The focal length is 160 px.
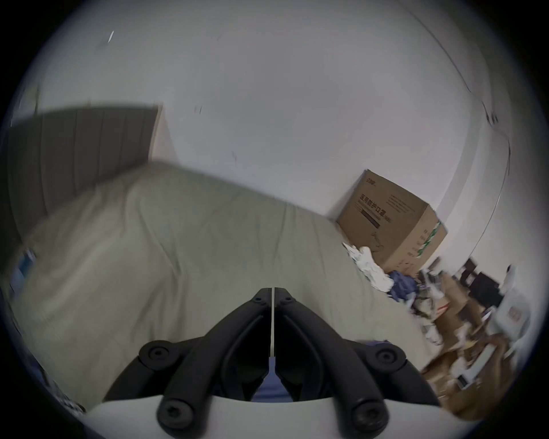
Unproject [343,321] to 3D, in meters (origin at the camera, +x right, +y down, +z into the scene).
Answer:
(0.220, 0.324, 0.423)

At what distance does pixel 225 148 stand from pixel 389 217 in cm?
109.8

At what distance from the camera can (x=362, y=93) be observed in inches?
31.24

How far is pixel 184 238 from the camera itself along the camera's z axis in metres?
0.448

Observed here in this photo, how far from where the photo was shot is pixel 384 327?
1.480 ft

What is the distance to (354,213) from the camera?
1.122 m

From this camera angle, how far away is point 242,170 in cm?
102.7

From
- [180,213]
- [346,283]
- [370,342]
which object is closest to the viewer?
[370,342]

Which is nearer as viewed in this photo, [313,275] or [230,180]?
[313,275]

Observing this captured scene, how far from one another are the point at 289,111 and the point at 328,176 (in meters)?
0.525

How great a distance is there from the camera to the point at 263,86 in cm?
76.3

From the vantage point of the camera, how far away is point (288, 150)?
0.991m

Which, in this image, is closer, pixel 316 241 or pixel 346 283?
pixel 346 283

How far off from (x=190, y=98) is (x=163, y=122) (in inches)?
9.42

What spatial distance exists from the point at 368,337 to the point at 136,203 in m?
0.939

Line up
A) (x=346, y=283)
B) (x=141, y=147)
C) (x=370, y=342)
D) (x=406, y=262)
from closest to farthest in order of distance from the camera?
(x=370, y=342) < (x=346, y=283) < (x=141, y=147) < (x=406, y=262)

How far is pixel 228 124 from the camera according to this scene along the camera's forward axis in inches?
33.99

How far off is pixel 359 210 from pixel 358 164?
0.350m

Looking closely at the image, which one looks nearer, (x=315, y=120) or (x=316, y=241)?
(x=316, y=241)

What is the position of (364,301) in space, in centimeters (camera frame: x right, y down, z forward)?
(36.7, 33.4, 54.6)

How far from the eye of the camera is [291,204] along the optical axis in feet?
3.707

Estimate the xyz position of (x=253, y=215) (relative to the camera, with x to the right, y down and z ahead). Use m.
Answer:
(-0.099, -0.022, 0.759)

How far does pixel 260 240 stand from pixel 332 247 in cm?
43.4
